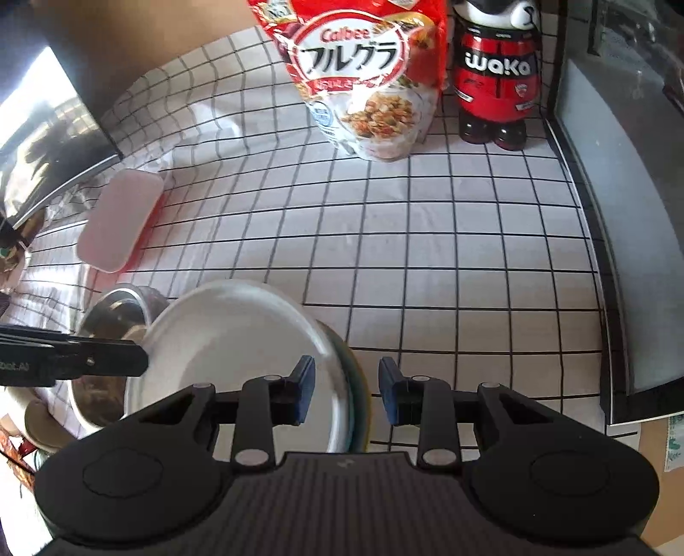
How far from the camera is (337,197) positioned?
357 mm

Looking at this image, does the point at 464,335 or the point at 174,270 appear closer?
the point at 464,335

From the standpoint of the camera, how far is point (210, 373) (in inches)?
6.77

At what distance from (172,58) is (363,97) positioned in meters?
0.353

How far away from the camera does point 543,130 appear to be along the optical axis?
0.330 meters

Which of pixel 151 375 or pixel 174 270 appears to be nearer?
pixel 151 375

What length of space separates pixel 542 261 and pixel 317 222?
0.239 meters

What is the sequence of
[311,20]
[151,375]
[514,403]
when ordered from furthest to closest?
[311,20], [151,375], [514,403]

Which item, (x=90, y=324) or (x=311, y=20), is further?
(x=90, y=324)

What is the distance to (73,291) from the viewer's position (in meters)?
0.413

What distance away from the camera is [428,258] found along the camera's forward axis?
0.970ft

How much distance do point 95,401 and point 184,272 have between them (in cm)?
20.3

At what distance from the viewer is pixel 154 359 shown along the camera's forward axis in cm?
15.8

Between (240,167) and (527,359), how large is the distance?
43.8 centimetres

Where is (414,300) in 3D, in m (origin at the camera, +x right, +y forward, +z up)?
(0.063, 0.281, -0.014)

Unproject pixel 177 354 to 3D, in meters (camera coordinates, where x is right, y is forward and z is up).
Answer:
(-0.098, 0.166, -0.041)

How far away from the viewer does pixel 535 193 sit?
11.66 inches

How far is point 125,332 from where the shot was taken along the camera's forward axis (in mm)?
340

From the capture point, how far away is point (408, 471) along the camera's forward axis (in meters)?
0.052

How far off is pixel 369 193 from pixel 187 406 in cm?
31.2

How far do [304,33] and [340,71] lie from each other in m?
0.064

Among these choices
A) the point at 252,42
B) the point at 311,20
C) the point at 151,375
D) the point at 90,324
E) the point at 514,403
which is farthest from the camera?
the point at 252,42

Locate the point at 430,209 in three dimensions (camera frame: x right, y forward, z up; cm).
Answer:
(9.0, 31.9, 7.8)
